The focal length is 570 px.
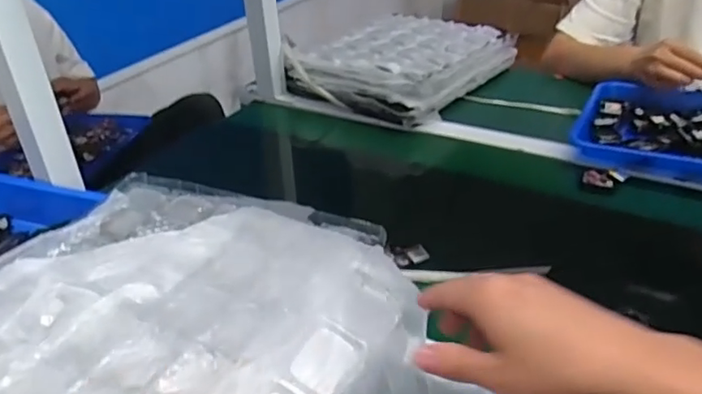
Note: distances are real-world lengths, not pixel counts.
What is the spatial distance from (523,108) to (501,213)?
0.624 m

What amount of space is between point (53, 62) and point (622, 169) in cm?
102.2

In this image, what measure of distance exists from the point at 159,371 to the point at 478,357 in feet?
0.713

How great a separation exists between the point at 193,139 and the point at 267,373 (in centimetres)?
72.7

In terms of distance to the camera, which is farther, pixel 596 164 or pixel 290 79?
pixel 290 79

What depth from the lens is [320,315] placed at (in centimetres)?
42.5

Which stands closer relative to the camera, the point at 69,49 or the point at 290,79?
the point at 290,79

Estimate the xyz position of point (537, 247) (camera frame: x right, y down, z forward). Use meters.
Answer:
(0.449, 0.121, 1.407)

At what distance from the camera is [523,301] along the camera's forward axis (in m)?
0.327

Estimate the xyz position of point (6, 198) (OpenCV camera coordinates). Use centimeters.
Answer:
(-49.2, 0.2, 79.9)

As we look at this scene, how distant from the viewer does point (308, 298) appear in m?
0.445

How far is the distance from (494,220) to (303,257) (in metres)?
1.122

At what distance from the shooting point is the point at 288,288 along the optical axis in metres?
0.462

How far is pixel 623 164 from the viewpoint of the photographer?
2.492ft

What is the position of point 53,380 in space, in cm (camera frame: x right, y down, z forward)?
(-20.7, 12.8, 39.5)

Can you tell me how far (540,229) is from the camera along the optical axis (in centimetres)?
137.4

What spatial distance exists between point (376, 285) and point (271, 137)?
2.138 ft

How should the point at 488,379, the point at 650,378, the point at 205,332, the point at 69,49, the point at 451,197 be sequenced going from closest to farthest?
1. the point at 650,378
2. the point at 488,379
3. the point at 205,332
4. the point at 69,49
5. the point at 451,197

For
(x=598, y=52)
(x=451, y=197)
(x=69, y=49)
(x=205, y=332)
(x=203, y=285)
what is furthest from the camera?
(x=451, y=197)

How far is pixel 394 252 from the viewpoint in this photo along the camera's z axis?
63.7 centimetres

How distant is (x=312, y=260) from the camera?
482mm

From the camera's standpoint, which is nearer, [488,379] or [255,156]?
[488,379]

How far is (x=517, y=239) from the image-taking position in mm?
1475
